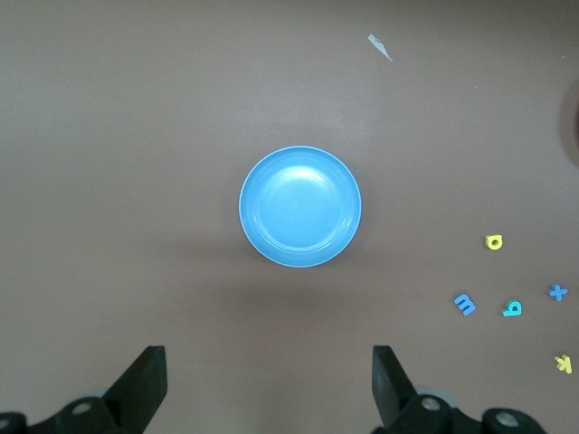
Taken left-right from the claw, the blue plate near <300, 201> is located 2.3 cm right.
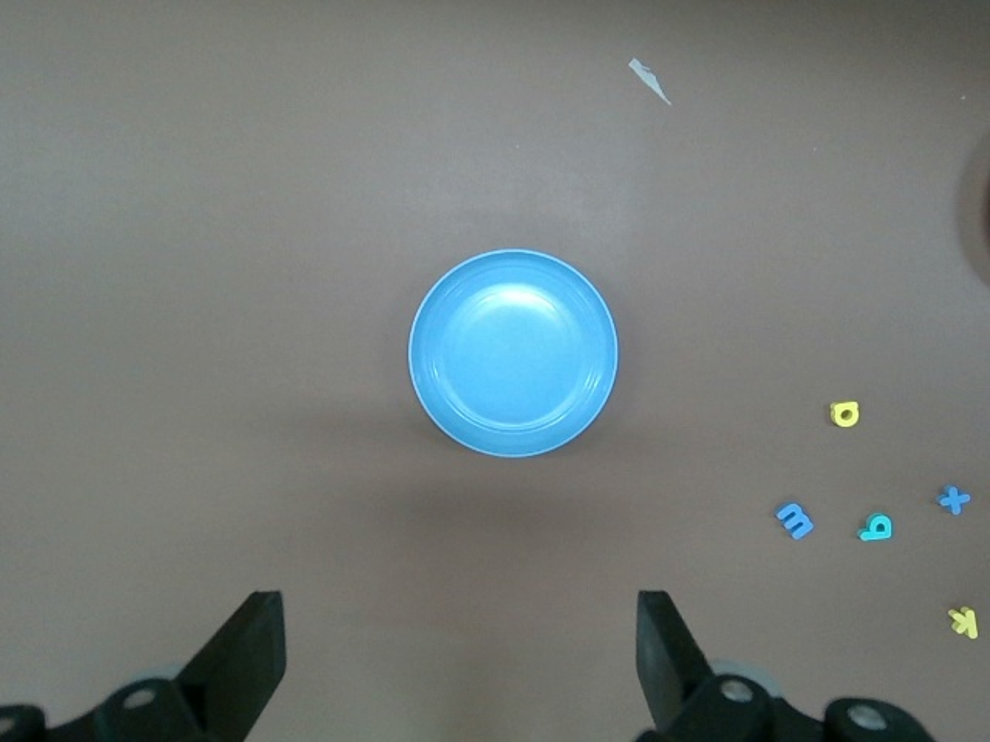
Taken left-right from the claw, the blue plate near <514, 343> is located 2.3 cm right.
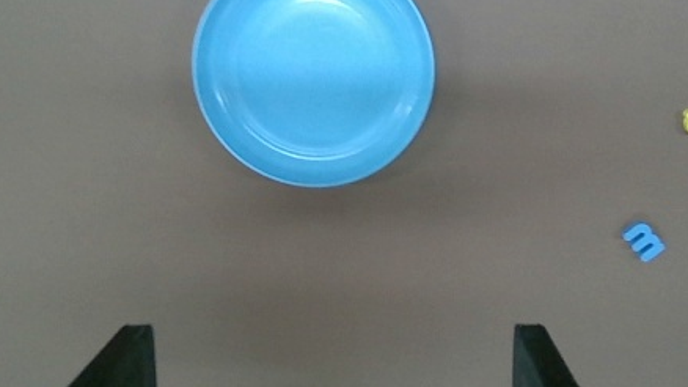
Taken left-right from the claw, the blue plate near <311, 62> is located 4.2 cm left.
